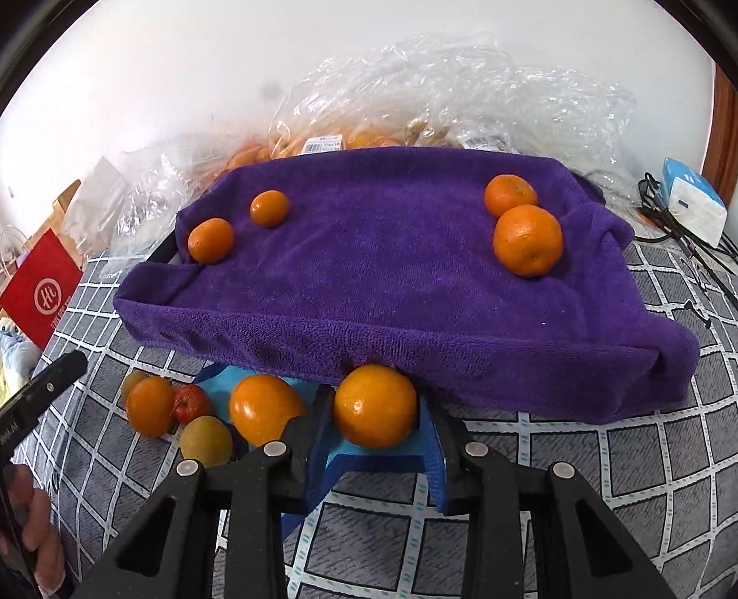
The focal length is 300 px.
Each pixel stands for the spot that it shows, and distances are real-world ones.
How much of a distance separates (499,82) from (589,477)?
368mm

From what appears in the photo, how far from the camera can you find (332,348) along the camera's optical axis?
0.373 ft

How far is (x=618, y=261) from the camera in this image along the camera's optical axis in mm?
119

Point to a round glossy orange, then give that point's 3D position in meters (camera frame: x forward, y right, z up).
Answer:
(376, 405), at (0.098, 0.002, -0.037)

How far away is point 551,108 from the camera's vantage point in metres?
0.231

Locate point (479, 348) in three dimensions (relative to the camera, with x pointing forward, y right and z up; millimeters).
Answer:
(97, 39, -17)

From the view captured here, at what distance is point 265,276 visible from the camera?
0.630ft

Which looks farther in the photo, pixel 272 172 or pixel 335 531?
pixel 272 172

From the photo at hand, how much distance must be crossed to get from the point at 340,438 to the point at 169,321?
0.112 meters

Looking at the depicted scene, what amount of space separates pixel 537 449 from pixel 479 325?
0.221 ft

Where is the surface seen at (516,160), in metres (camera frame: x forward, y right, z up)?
(0.214, 0.127, 0.123)

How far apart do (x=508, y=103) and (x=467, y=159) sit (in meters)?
0.121

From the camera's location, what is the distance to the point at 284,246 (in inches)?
8.33

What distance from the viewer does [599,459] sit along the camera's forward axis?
0.282 feet

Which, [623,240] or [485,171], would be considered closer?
[623,240]

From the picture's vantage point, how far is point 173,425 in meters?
0.126

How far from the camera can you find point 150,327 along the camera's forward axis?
149mm
